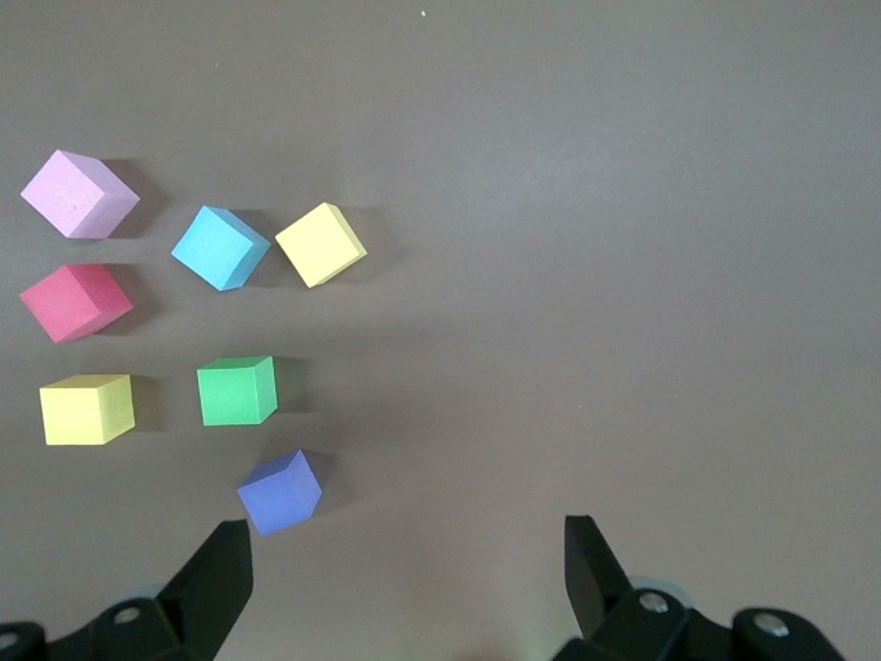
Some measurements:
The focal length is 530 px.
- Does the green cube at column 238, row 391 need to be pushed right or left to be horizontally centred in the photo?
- right
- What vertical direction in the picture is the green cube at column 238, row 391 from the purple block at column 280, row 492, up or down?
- up
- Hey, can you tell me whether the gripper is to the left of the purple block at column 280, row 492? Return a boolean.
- false
